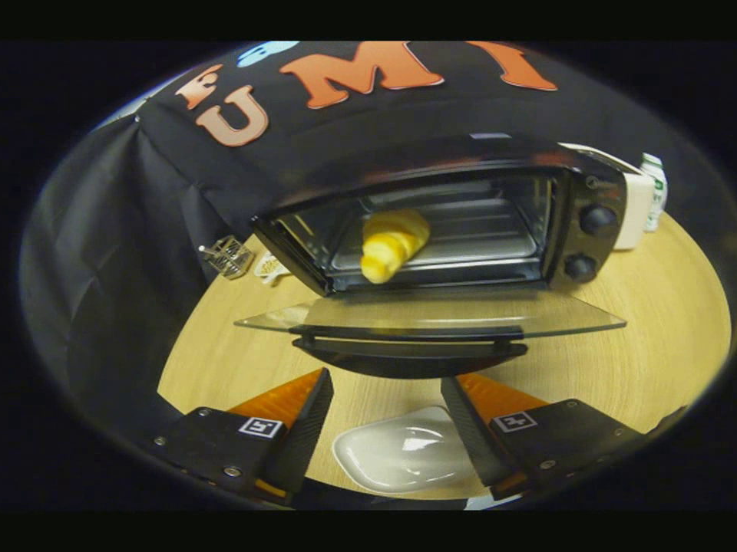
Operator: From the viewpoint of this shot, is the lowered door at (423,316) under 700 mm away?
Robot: Yes
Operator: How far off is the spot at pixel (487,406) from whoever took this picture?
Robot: 78 mm
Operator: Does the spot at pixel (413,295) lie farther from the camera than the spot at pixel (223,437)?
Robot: Yes
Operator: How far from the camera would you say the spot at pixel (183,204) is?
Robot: 634 mm
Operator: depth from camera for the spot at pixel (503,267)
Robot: 238 mm
